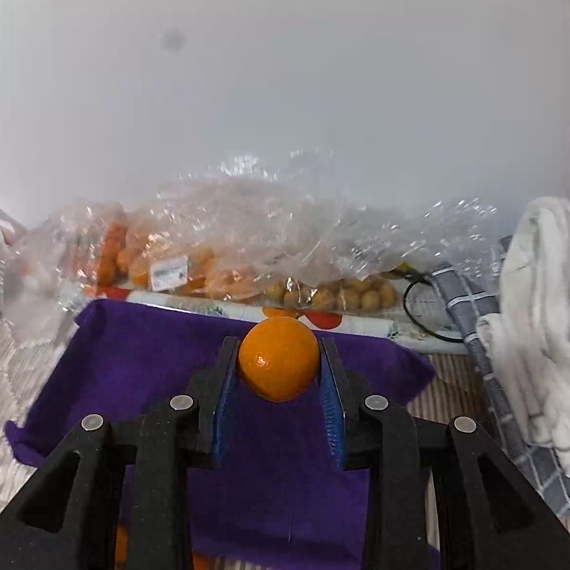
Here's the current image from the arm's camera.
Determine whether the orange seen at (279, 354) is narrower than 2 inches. Yes.
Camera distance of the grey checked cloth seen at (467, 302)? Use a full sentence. The grey checked cloth seen at (467, 302) lies at roughly 10 inches from the camera.
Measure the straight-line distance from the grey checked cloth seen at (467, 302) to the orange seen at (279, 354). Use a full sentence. distance from the grey checked cloth seen at (467, 302) to the orange seen at (279, 354) is roughly 10 inches
